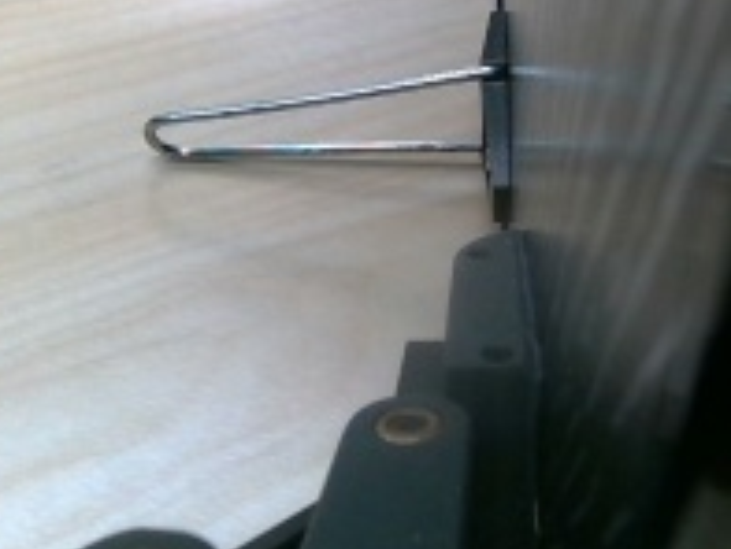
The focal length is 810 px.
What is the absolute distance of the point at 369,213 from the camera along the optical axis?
6.87 inches

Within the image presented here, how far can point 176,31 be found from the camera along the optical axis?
0.631 ft

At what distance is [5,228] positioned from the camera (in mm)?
168

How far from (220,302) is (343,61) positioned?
6.7cm

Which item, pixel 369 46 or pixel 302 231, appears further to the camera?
pixel 369 46

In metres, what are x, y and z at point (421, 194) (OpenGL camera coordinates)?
(0.013, 0.018, -0.178)

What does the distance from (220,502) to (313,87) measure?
94 mm

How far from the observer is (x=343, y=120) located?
0.607 feet

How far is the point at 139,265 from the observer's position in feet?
0.545

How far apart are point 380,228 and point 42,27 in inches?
3.48

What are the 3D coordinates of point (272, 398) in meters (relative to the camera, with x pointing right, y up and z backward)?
(-0.017, -0.023, -0.156)

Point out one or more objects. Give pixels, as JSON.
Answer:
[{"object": "thin wire stand", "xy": [320, 120]}]

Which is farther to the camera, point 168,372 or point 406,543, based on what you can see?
point 168,372

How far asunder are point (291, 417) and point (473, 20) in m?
0.110

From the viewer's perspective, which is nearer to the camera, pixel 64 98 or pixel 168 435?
pixel 168 435

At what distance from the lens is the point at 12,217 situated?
16.9cm

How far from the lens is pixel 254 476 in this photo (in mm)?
149

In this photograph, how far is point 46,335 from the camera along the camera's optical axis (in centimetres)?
15.9
